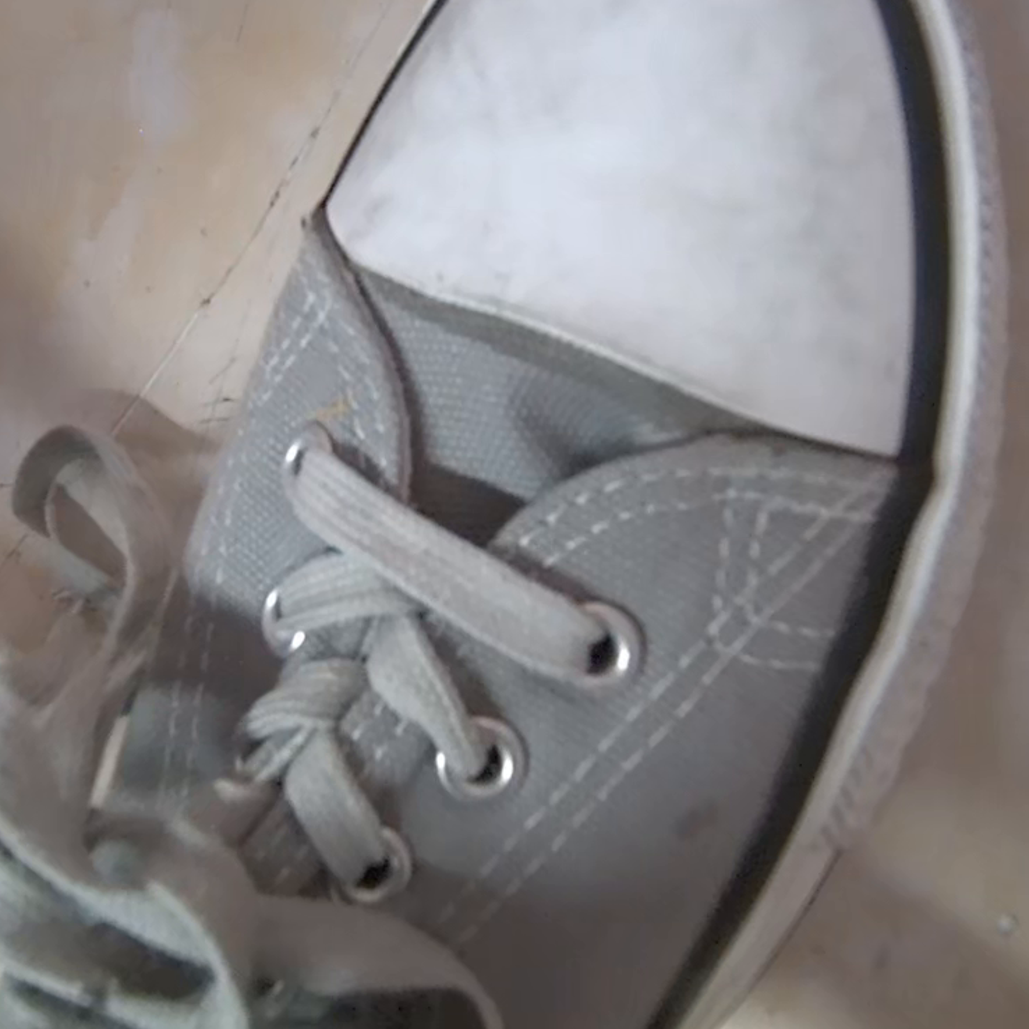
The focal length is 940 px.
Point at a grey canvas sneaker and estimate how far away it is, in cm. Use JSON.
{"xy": [512, 679], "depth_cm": 9.9}
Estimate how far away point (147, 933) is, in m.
0.093
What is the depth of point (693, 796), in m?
0.096
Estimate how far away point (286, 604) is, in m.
0.109
